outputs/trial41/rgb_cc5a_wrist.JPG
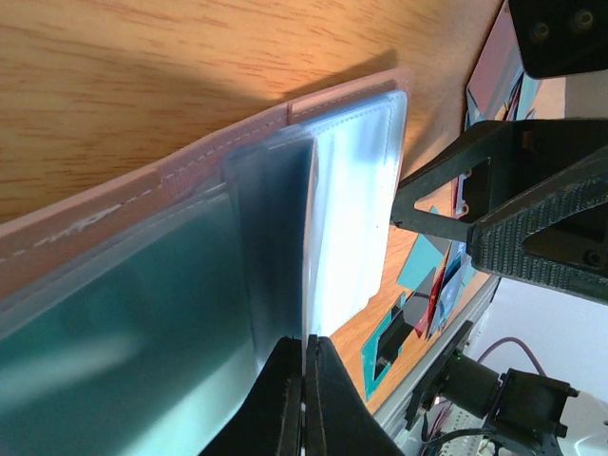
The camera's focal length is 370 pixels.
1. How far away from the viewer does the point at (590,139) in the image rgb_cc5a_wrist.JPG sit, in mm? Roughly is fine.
It's roughly 152 mm from the lens.
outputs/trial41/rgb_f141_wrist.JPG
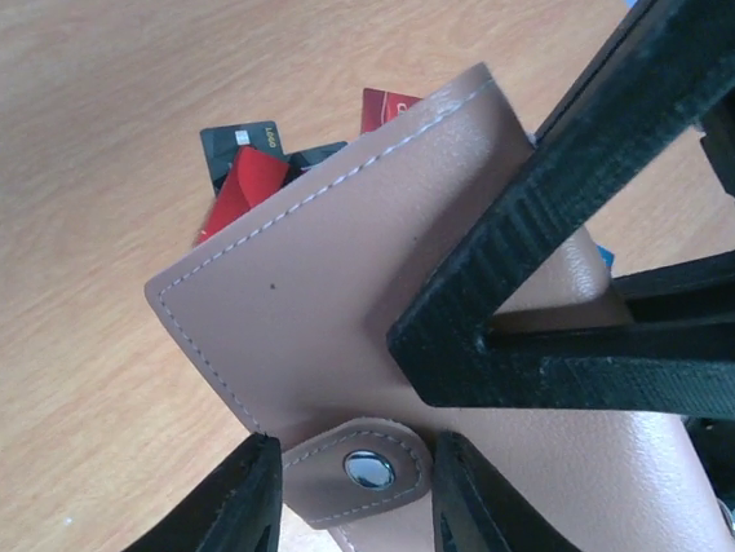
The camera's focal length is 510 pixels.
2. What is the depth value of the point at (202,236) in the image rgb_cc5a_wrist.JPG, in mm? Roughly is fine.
Somewhere near 89 mm.
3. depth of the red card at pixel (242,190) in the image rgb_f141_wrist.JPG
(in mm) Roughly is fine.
I'd say 352 mm.
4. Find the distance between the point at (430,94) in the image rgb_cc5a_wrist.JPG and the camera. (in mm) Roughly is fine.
Estimated at 169 mm.
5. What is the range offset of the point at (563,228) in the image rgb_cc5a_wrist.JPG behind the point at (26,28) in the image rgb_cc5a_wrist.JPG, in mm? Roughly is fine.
112 mm, approximately.
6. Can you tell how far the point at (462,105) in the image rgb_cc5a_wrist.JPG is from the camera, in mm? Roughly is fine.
206 mm.
